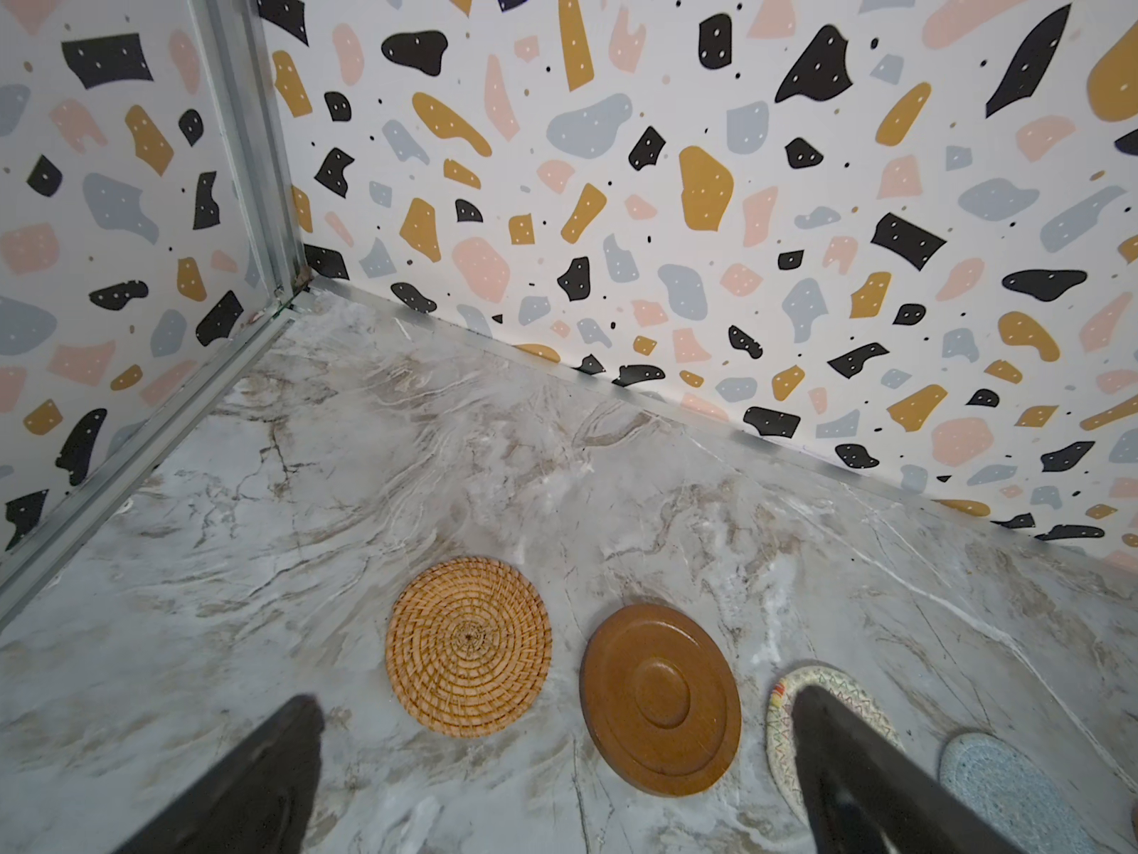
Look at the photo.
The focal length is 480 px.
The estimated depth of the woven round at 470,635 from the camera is 32 centimetres.
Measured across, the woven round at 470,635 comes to 11 centimetres.
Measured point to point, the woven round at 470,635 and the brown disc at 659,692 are 13 centimetres apart.
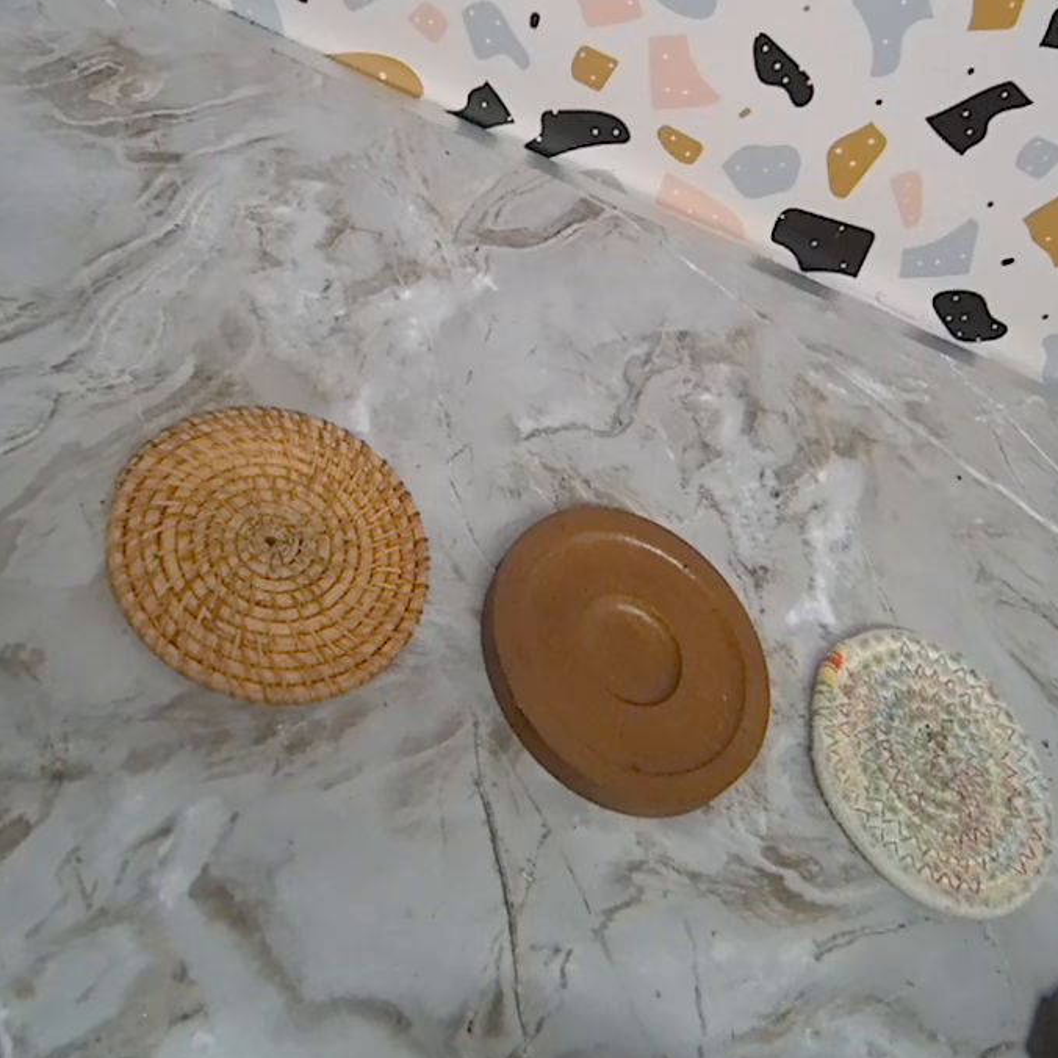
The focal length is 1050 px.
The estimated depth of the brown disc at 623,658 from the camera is 38 centimetres.
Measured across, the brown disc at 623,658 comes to 11 centimetres.
